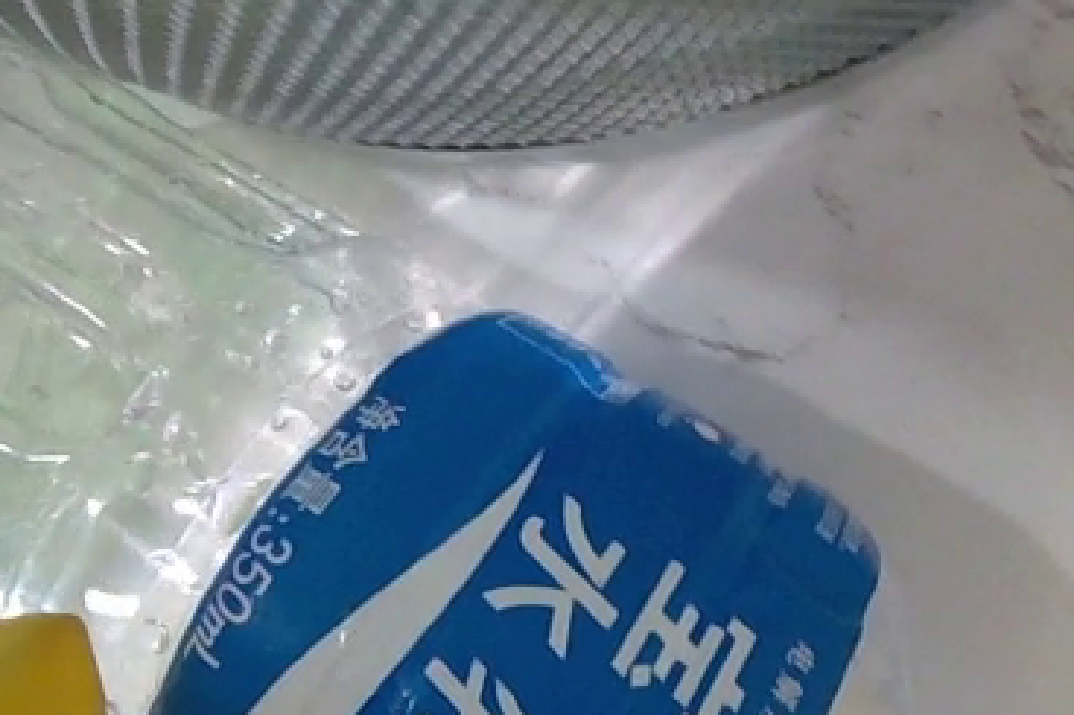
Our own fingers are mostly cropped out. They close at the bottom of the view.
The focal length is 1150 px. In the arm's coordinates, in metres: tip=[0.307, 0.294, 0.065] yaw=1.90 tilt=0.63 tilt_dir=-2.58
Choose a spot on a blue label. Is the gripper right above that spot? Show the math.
Blue label: at (509, 669)
Where the gripper would land: (643, 686)
Error right in the image ≈ -0.009 m
Error up in the image ≈ 0.003 m
Image right, in the arm's axes = (cos(yaw), sin(yaw)) = (cos(1.90), sin(1.90)) = (-0.323, 0.946)
Image up, in the arm's axes = (-sin(yaw), cos(yaw)) = (-0.946, -0.323)
Move = error right × image right + error up × image up = -0.009 × (-0.323, 0.946) + 0.003 × (-0.946, -0.323) = (0.000, -0.009) m
Goal = tip + move = (0.307, 0.294) + (0.000, -0.009) = (0.307, 0.285) m
Distance to move = √(0.000² + (-0.009)²) = 0.009 m
Lined up (within 0.02 m)? 0.009 < 0.02, so yes
